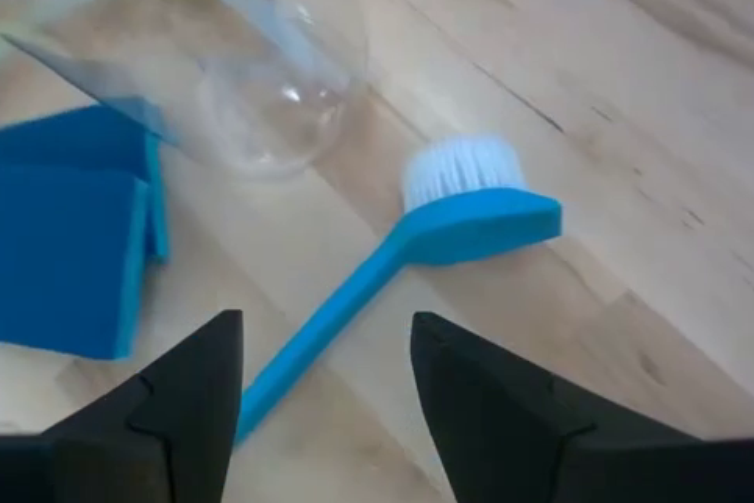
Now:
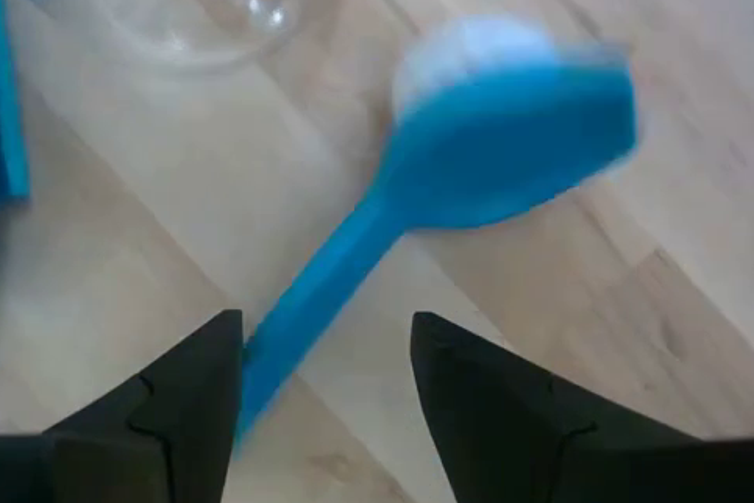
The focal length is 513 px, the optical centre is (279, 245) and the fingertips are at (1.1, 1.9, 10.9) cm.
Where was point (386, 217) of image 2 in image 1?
[393, 257]
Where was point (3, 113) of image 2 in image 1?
[155, 208]
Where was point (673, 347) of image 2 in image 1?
[652, 372]
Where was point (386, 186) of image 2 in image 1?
[394, 238]
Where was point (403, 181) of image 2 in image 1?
[406, 235]
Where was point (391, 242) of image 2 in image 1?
[395, 271]
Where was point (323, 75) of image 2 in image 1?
[363, 175]
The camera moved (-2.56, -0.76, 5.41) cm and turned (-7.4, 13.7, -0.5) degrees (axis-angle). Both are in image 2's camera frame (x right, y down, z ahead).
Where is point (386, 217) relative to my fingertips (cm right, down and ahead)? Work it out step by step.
Same point in image 1: (393, 257)
Lens distortion: small
Corrected for the turn = (393, 257) rotated by (7.4, -13.7, 0.5) degrees = (269, 191)
Disparity in x = 269 − 386 = -117 px
Pixels from centre = 269 − 279 = -10 px
Depth = (focal length × move right − pixels from centre × move ahead) / disparity = (513 × (-2.56) − (-10) × 5.41) / (-117) = (-1313.28 − (-54.1)) / (-117) = -1259.18 / (-117) = 10.8 cm
Right of the camera = (x − centre x) × depth / focal length = (386 − 279) × 10.8 / 513 = 2.3 cm
Down from the camera = (y − centre y) × depth / focal length = (217 − 245) × 10.8 / 513 = -0.6 cm
From the fingertips = (right, down, depth) − fingertips = (2.3, -0.6, 10.8) − (1.1, 1.9, 10.9) = (1.2, -2.5, -0.1) cm
Between the fingers? no
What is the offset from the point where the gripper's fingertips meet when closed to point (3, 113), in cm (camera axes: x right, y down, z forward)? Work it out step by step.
Same point in image 1: (155, 208)
Lens distortion: small, but the shift is too small to rely on once the turn is undone
Depth by eye ≈ 11.8 cm
Right of the camera = (x − centre x) × depth / focal length = (3 − 279) × 11.8 / 513 = -6.3 cm
Down from the camera = (y − centre y) × depth / focal length = (113 − 245) × 11.8 / 513 = -3.0 cm
From the fingertips = (right, down, depth) − fingertips = (-6.3, -3.0, 11.8) − (1.1, 1.9, 10.9) = (-7.4, -4.9, 0.9) cm
Between the fingers? no
